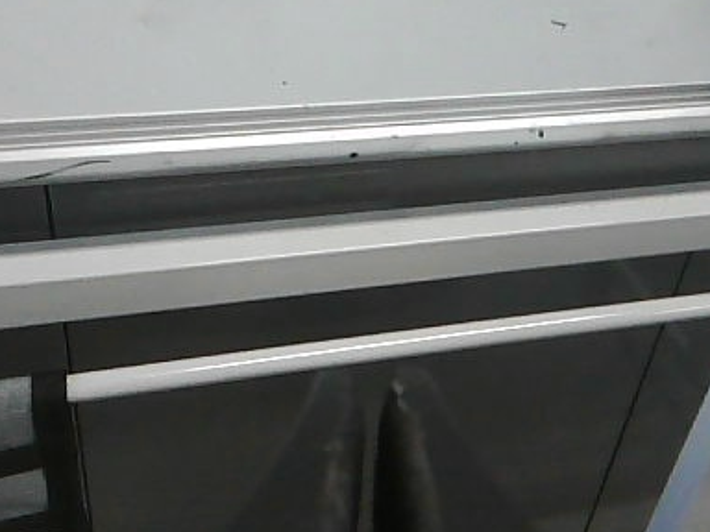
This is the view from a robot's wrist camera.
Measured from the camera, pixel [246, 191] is 29 centimetres away.
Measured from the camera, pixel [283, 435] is 40 centimetres away.
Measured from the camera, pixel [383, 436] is 10 centimetres away.
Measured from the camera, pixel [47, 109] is 26 centimetres away.
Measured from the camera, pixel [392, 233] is 31 centimetres away.
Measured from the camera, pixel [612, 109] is 31 centimetres away.
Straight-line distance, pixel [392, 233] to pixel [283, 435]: 13 centimetres.
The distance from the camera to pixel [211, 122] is 27 centimetres.
